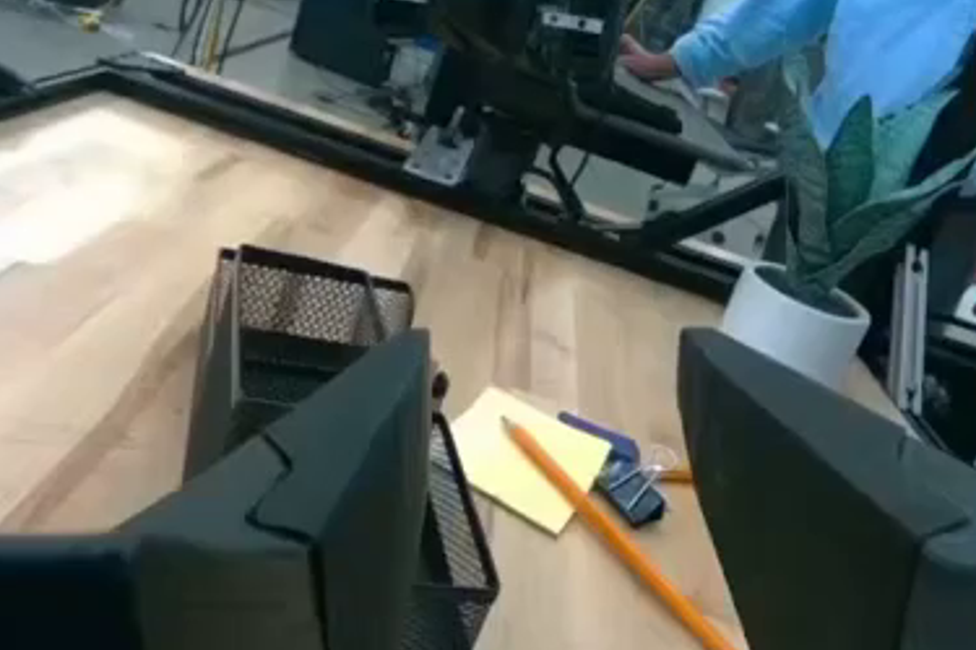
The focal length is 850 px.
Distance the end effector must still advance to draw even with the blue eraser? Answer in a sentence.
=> Ignoring sideways offset, the blue eraser is ahead of the fingertips along the gripper's pointing direction by 298mm.
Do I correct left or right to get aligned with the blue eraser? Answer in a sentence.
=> Relative to my fingers, the blue eraser is on my right.
